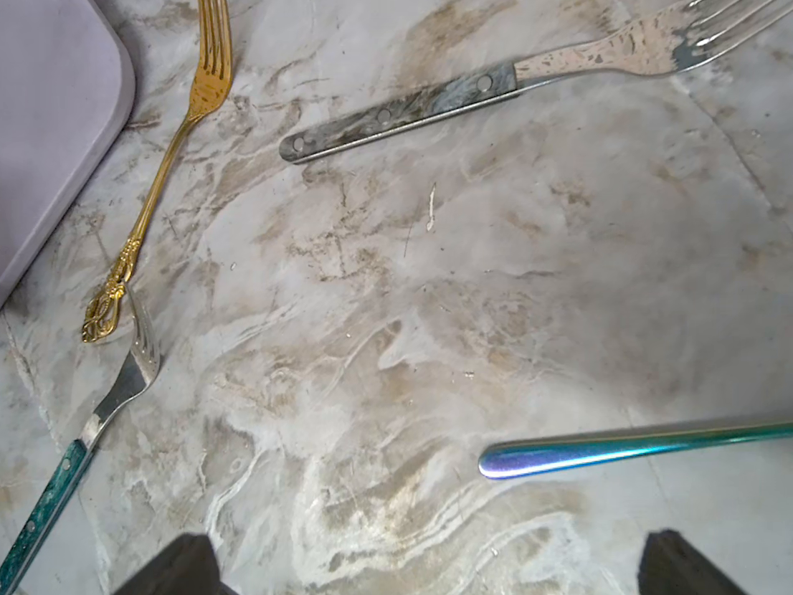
Camera view: the gold fork located at (x=214, y=18) left or right of the gripper? -> left
Based on the hand-eye camera, up or down to aim at the gold fork located at (x=214, y=18)? -> up
What planar move lines the claw up with the grey handle located at (x=486, y=86), no forward motion, in cm? Leave out the unit. Positive means right and down. -> (2.1, -6.7)
What's the fingertip-to-target distance if the target is the teal handle located at (x=61, y=487), in cm? Leave out the unit. -> 27.6
In the approach direction, what's the distance between the fingertips and the grey handle located at (x=486, y=86), in cm? Leave out the unit. -> 14.8
Tool tip moves 9 centimetres along its heading. Still short of the gold fork located at (x=214, y=18) afterwards? Yes or no? -> Yes.
